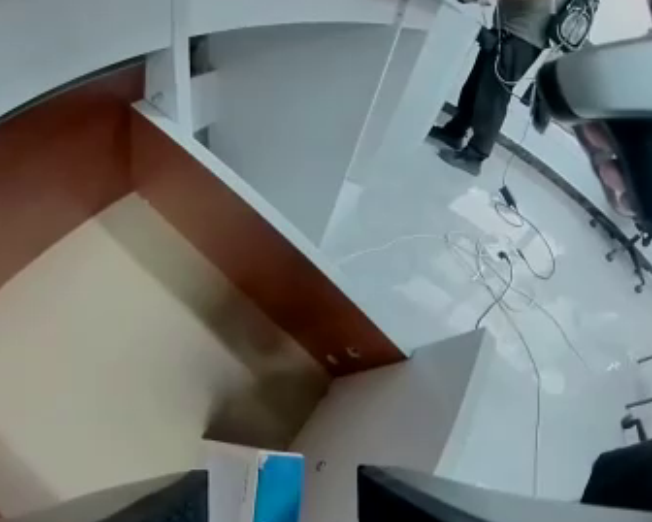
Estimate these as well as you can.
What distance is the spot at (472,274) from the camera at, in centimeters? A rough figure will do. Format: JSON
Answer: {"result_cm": 116}
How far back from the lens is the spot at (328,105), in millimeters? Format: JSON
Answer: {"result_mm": 671}
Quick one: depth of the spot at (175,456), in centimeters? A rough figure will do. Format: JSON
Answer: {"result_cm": 17}
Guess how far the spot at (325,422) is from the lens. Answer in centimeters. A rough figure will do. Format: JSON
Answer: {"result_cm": 20}
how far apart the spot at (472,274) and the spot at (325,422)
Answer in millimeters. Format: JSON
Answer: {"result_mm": 1125}
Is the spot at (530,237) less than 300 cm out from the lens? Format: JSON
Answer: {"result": true}
